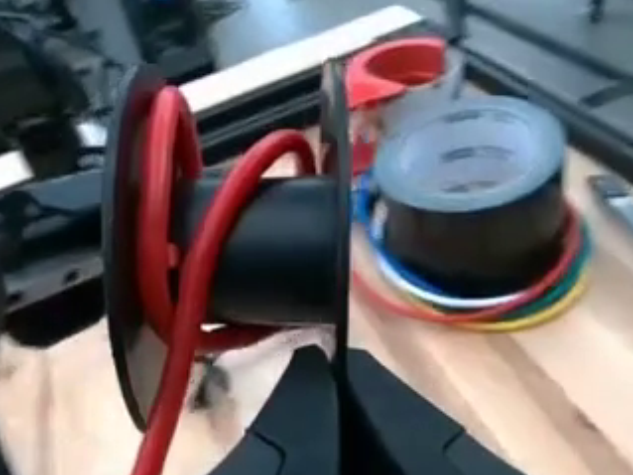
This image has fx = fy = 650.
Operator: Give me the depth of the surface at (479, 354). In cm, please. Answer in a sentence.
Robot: The surface at (479, 354) is at a depth of 36 cm.
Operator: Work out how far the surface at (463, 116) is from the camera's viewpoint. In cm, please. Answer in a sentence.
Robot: The camera is separated from the surface at (463, 116) by 41 cm.
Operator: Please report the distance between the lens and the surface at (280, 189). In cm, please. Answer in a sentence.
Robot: The distance between the camera and the surface at (280, 189) comes out to 11 cm.
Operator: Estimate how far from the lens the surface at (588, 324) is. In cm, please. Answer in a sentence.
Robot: The estimated depth of the surface at (588, 324) from the camera is 36 cm.
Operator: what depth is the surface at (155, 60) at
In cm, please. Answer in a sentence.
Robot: Along the camera's viewing axis, the surface at (155, 60) is 254 cm out.
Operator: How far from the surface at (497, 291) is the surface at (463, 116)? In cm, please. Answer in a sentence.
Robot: The real-world distance between the surface at (463, 116) and the surface at (497, 291) is approximately 11 cm.
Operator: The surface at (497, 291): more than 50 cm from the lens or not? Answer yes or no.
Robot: No
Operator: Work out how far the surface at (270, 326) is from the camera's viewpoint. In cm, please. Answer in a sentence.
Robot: The surface at (270, 326) is at a depth of 12 cm.
